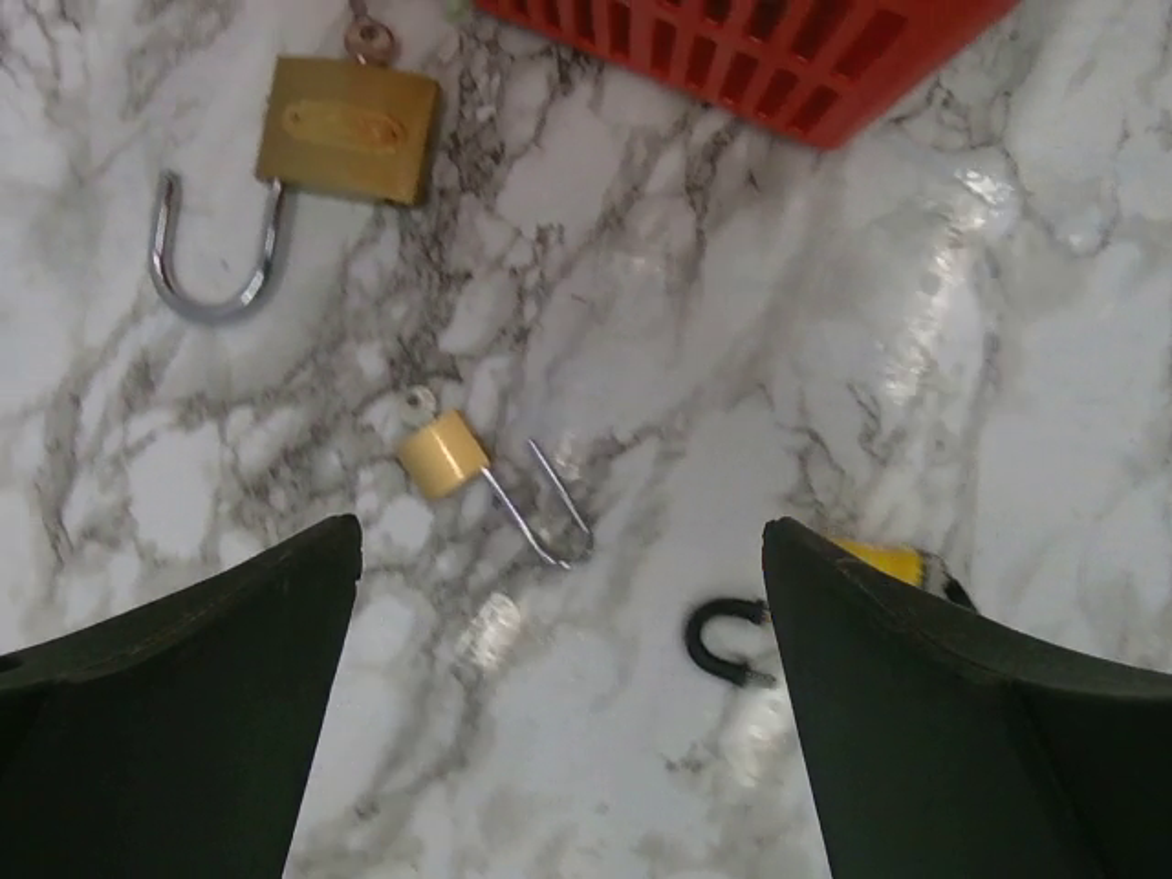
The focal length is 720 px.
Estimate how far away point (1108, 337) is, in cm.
28.5
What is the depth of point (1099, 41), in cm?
28.6
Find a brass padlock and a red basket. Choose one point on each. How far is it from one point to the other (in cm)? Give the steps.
Brass padlock: at (348, 127), depth: about 28.2 cm
Red basket: at (808, 68), depth: about 22.1 cm
Difference in the image plane: about 16.4 cm
Depth difference = 28.2 - 22.1 = 6.1 cm
Total distance = sqrt(difference in the image plane^2 + depth difference^2) = sqrt(16.4^2 + 6.1^2) = 17.5 cm
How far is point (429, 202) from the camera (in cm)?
29.4
